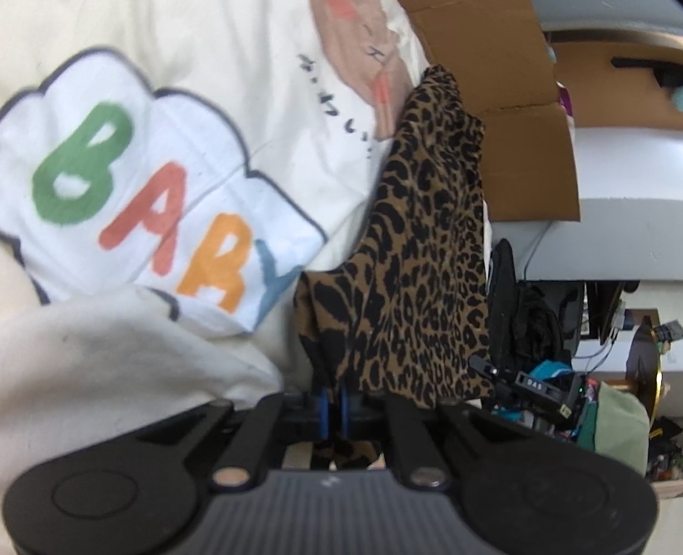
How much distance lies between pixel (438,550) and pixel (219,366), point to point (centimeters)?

8.9 centimeters

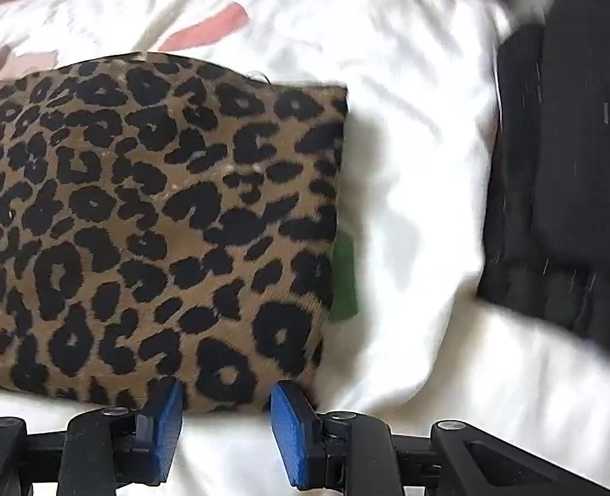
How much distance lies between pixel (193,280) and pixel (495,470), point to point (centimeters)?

15.0 centimeters

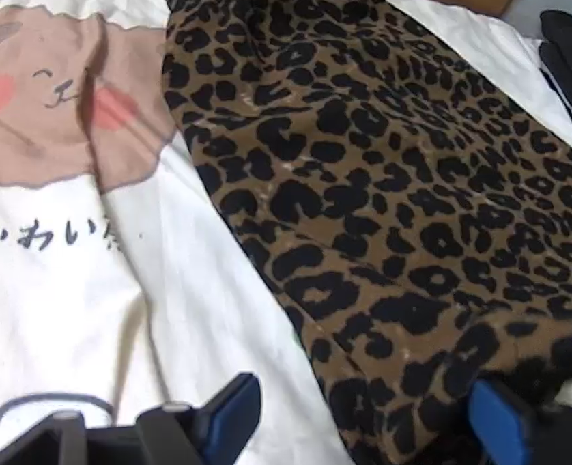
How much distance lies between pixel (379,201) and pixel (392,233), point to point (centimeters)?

1.9 centimeters

